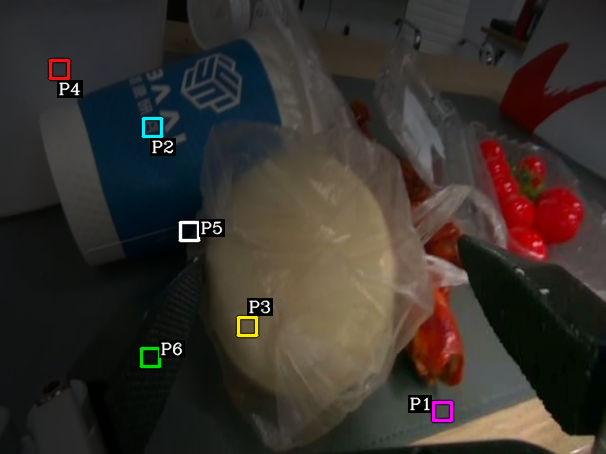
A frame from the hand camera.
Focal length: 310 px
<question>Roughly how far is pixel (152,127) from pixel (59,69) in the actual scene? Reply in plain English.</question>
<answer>Just about 49 mm.</answer>
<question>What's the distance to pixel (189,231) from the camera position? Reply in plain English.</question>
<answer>About 155 mm from the camera.</answer>
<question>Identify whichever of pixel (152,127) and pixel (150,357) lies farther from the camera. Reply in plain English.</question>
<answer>Pixel (152,127) is more distant.</answer>
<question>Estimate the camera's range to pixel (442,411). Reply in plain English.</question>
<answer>I'd say 145 mm.</answer>
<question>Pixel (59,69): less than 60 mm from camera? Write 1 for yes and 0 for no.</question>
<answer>0</answer>
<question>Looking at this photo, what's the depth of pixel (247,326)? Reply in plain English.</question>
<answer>I'd estimate 112 mm.</answer>
